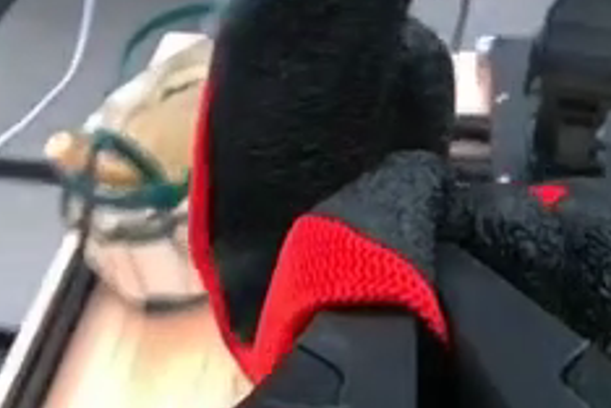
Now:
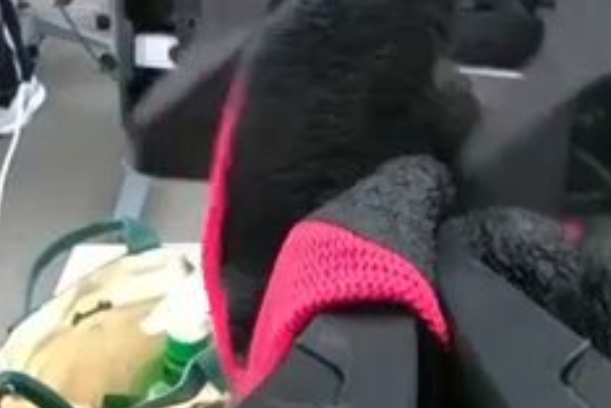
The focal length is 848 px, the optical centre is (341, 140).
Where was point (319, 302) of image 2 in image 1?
on the gripper
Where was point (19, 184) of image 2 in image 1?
out of view
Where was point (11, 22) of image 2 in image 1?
out of view
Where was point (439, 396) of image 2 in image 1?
on the gripper
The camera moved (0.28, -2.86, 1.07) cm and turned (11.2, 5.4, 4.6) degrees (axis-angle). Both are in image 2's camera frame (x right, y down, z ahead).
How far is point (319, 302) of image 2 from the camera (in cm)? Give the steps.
Match in image 1: it moves with the camera, so can't triangulate
Depth by eye: about 8.5 cm
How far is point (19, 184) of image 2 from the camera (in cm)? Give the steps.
Match in image 1: out of view, so can't triangulate
Depth by eye: about 250.2 cm
